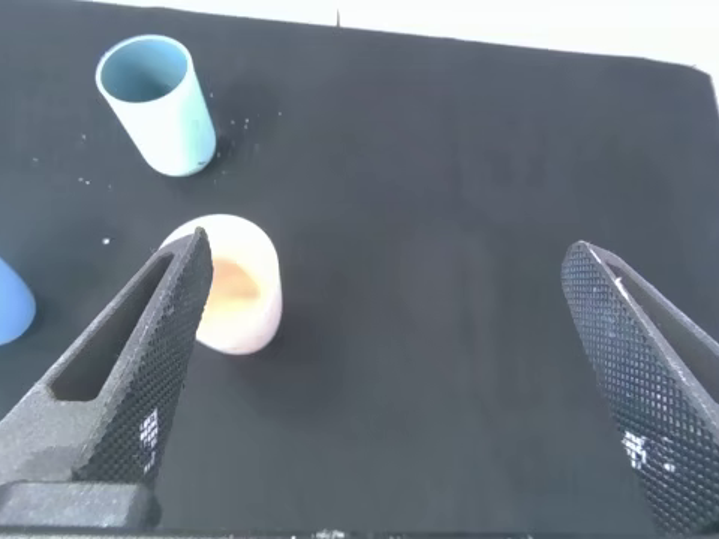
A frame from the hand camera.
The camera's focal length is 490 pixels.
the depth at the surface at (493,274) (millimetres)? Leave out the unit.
417
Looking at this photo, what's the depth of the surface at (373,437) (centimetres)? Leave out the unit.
35.8
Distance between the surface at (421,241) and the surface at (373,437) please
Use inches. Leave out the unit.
6.7
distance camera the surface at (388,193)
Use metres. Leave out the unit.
0.448
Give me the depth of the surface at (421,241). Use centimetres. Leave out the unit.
42.8
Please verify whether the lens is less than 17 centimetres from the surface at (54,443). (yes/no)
Yes.
